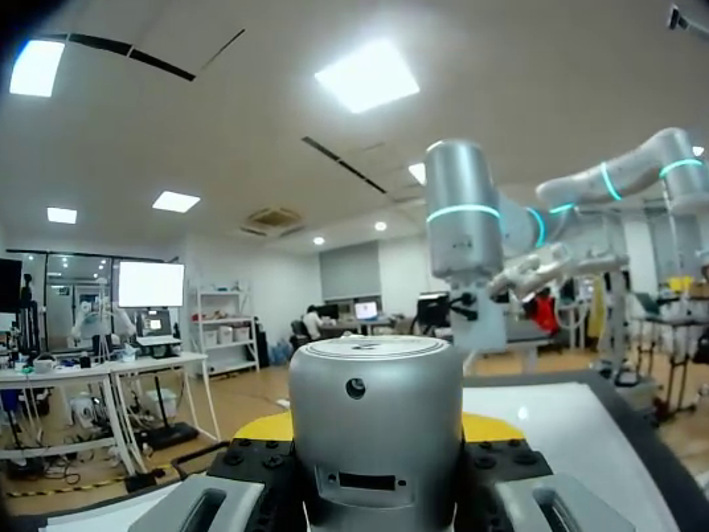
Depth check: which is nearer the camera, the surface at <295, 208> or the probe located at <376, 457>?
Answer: The probe located at <376, 457>, by the look of it.
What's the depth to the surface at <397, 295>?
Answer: The camera is 532 centimeters from the surface at <397, 295>.
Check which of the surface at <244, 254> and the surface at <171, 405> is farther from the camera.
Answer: The surface at <244, 254>, I'd say.
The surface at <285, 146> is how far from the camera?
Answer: It's 262 centimeters away.
